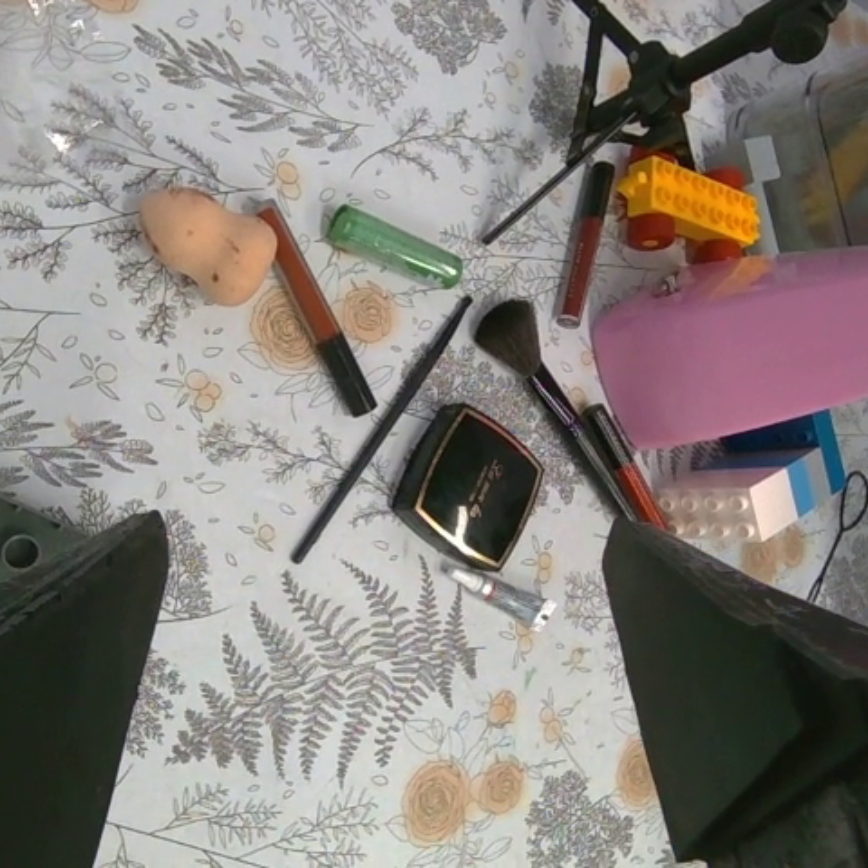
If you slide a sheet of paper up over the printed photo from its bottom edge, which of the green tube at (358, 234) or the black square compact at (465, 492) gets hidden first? the black square compact
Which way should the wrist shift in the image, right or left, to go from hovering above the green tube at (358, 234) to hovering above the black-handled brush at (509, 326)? right
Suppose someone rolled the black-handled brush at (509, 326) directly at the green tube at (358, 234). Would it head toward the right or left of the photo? left
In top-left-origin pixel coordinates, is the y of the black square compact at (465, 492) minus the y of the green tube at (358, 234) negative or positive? positive
